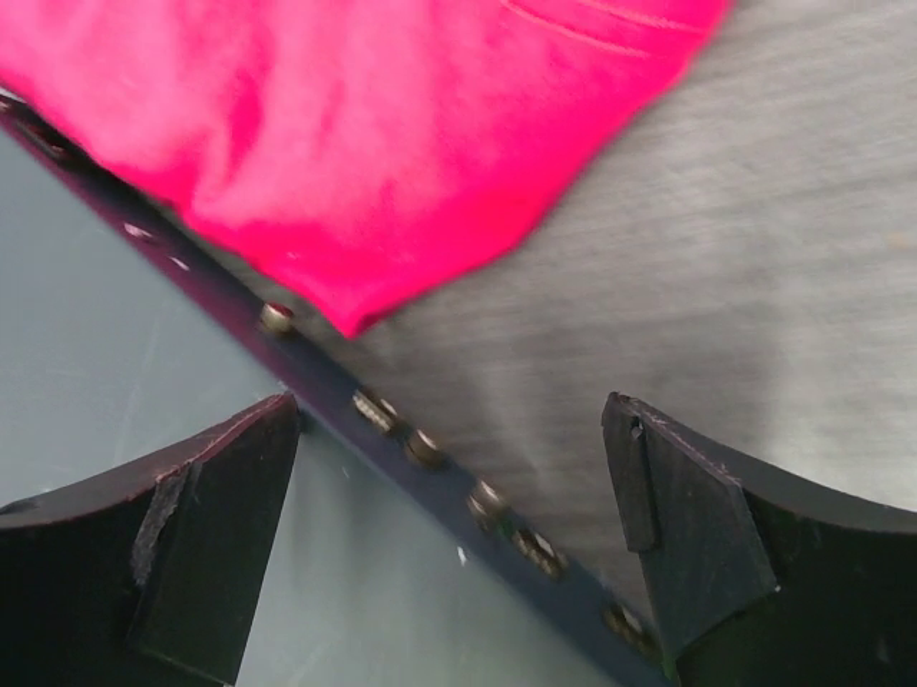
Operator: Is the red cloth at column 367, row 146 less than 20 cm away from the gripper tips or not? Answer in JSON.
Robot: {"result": true}
